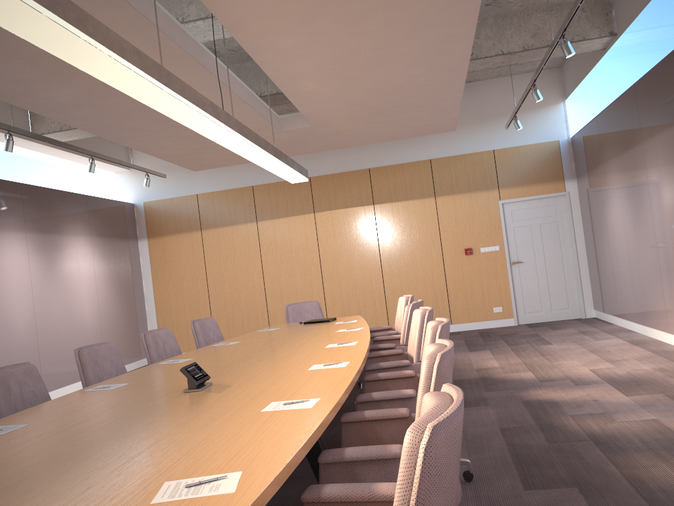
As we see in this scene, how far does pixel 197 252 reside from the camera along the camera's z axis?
35.8ft

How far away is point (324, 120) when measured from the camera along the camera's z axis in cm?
696

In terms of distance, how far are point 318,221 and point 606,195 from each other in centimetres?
474

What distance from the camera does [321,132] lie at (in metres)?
7.53

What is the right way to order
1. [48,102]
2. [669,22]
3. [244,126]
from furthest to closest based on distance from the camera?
[669,22] → [48,102] → [244,126]

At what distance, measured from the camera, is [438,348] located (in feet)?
8.02

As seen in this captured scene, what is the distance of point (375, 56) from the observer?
16.5 ft

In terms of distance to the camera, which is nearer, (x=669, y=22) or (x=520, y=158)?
(x=669, y=22)

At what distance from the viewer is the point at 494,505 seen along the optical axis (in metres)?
3.05

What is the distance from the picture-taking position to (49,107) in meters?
5.28

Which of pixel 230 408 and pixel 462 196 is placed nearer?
pixel 230 408

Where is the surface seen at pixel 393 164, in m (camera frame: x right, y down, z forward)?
(1.01, -1.57, 10.34)

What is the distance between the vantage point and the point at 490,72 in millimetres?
9691

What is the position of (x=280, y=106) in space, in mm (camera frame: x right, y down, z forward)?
(-992, -2551, 10169)

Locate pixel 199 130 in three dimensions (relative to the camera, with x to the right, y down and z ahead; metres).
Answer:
(-0.96, -0.85, 4.07)

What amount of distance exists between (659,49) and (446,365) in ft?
17.5

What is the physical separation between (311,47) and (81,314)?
6345 millimetres

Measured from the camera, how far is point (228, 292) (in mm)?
10791

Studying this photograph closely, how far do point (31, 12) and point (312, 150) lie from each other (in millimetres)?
6477

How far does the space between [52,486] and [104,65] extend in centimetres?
185

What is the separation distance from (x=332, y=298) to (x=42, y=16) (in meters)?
8.53

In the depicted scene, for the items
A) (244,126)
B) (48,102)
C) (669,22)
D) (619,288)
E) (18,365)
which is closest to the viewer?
(18,365)

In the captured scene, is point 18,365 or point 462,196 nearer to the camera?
point 18,365
